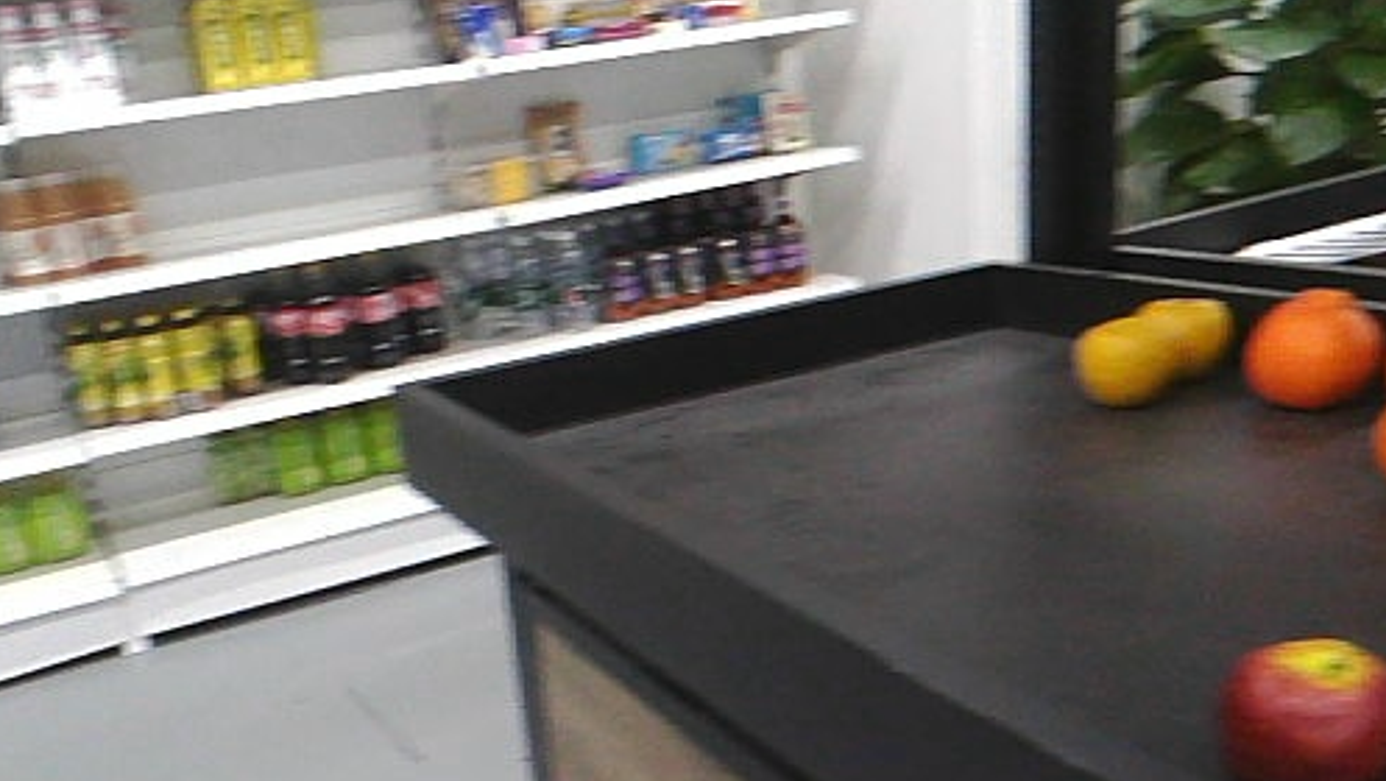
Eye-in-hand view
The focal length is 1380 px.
<question>If the picture stays fixed, which way must the frame move to put the lemon in the centre, left or right?
a: left
b: right</question>
<answer>b</answer>
<question>To move the lemon off the picture by the shortest route, should it be slid right or left?
a: left
b: right</question>
<answer>b</answer>
<question>To push the black display tray at (969, 592) off the nearer of the photo's left and right edges, which side of it do I poke, left or right?
a: left
b: right</question>
<answer>a</answer>
